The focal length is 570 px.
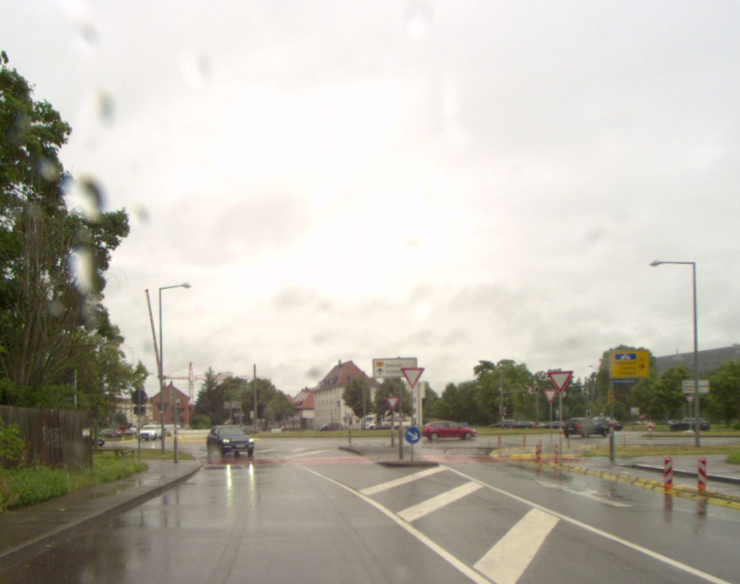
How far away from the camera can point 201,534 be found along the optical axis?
8.11m

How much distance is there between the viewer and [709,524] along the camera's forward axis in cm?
1194

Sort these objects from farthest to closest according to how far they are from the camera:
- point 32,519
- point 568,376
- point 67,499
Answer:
point 568,376 > point 67,499 > point 32,519

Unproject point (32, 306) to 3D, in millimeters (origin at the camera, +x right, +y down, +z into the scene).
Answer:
(-9741, 374, 15583)

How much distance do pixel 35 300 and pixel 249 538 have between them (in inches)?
457

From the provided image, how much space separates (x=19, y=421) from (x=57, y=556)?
19.7ft

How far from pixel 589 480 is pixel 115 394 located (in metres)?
27.6

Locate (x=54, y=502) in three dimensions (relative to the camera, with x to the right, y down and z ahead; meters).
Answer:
(-6.84, 4.42, 10.85)

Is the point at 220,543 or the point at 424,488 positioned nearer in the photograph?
the point at 220,543

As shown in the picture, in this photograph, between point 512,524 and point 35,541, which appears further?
point 512,524

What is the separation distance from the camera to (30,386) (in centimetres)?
1469

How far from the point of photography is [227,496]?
41.5 ft

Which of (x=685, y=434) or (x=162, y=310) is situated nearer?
(x=162, y=310)

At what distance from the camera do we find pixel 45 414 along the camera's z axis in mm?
12782

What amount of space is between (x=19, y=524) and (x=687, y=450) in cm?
3054

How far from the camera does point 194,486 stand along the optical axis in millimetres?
15278

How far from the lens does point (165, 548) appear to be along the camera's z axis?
7.09 meters

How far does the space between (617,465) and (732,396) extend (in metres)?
63.4

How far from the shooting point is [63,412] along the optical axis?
14.1 m

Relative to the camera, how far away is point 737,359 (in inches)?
2986

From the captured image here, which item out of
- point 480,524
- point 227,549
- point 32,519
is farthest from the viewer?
point 32,519

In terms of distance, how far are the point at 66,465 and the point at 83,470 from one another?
1085 mm

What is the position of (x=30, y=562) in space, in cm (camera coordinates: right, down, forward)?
(-439, 339, 626)
